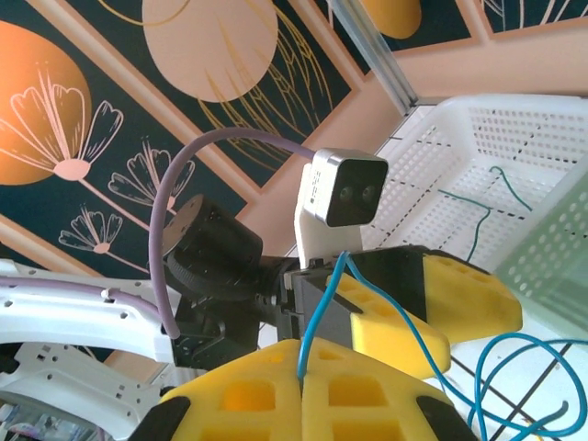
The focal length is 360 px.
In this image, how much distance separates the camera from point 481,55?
0.620 meters

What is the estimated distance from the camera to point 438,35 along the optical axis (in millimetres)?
660

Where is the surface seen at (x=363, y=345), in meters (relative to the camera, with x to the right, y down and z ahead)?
(0.028, 0.049, 0.147)

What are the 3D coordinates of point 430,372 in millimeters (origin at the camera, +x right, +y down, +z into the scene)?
(54, 58, 142)

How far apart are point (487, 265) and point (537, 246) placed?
56 mm

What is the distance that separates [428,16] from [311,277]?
2.133ft

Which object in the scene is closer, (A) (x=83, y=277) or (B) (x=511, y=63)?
(A) (x=83, y=277)

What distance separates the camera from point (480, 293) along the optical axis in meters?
0.197

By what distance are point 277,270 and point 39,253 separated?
617 millimetres

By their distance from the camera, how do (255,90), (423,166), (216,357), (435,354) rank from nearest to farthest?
(435,354) < (216,357) < (423,166) < (255,90)

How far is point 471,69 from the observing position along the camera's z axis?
0.660 m

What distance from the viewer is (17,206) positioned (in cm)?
63.7

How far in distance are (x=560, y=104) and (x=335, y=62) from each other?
1.609 ft

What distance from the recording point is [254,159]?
2.573ft

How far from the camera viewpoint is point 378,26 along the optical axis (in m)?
0.759

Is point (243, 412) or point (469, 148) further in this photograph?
point (469, 148)

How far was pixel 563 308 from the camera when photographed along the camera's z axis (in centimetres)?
37.2
